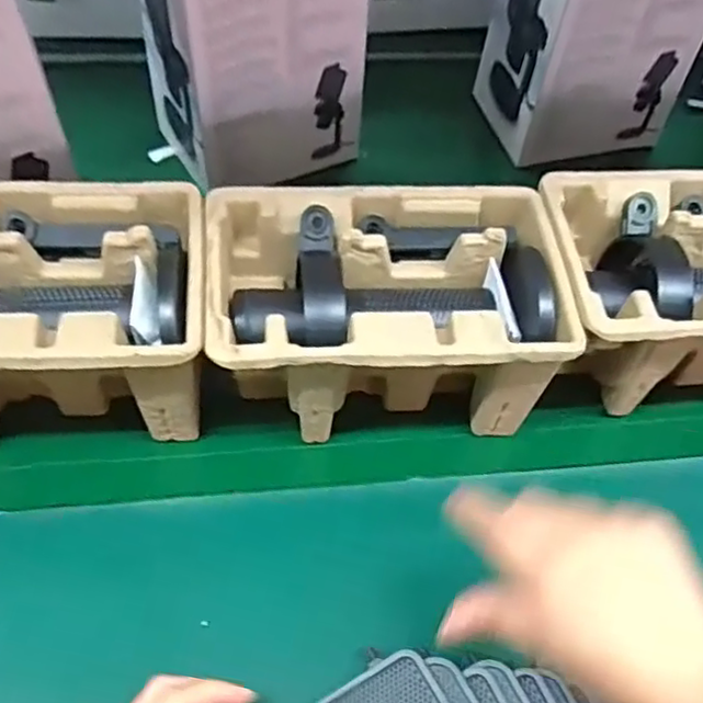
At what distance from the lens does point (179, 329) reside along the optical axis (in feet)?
1.418

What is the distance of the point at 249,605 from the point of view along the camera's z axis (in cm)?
44.0

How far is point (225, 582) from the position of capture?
0.443 metres

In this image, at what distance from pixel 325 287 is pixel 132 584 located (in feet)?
0.770

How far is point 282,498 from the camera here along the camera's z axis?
1.549 ft

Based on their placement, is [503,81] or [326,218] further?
[503,81]

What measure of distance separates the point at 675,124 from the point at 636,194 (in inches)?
14.07

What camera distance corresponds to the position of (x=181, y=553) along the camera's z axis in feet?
1.455

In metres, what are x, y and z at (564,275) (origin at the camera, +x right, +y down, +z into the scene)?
(0.134, -0.041, 0.468)

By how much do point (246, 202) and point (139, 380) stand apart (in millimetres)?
141

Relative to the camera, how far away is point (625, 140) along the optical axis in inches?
29.44

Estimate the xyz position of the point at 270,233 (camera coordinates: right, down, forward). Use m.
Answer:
(-0.055, -0.071, 0.507)

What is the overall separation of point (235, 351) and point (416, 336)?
0.352ft

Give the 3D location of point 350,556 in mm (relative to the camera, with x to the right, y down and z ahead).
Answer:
(-1, 142, 460)

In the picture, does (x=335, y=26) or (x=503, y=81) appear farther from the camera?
(x=503, y=81)

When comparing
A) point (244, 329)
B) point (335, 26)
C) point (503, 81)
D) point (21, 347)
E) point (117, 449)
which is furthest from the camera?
point (503, 81)

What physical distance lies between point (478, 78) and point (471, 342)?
426mm

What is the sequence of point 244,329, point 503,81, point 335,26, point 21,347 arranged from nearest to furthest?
point 21,347, point 244,329, point 335,26, point 503,81

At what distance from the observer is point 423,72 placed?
80.7cm

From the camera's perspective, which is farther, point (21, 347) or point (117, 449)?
point (117, 449)

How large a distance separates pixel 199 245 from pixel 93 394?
0.409ft

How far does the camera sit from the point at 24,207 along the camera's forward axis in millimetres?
488

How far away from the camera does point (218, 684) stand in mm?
339
